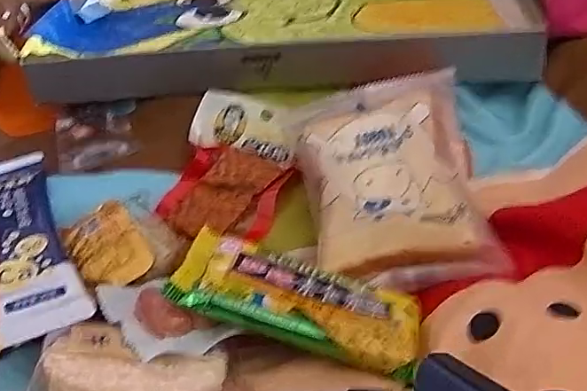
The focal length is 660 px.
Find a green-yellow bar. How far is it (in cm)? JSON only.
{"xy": [296, 303], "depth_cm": 26.3}
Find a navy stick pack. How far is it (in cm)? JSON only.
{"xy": [26, 250], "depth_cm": 31.2}
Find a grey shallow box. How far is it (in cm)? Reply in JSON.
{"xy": [287, 66], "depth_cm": 39.7}
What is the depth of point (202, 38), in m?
0.498
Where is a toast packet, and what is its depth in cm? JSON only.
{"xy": [385, 186], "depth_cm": 32.0}
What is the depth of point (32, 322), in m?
0.274
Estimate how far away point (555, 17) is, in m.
0.383
